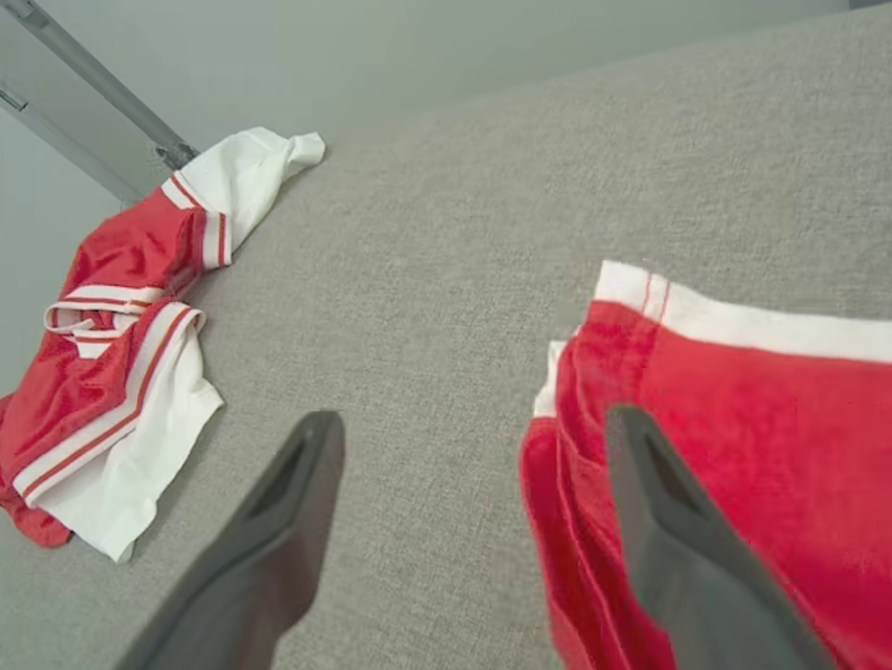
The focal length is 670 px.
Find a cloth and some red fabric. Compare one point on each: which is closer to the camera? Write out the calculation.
Cloth: pixel (109, 407), depth ~ 36.5 cm
Red fabric: pixel (140, 252), depth ~ 44.5 cm
Depths: 36.5 < 44.5
Answer: cloth
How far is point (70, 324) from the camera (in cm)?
43.3
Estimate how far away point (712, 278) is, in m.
0.225
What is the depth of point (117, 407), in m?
0.367
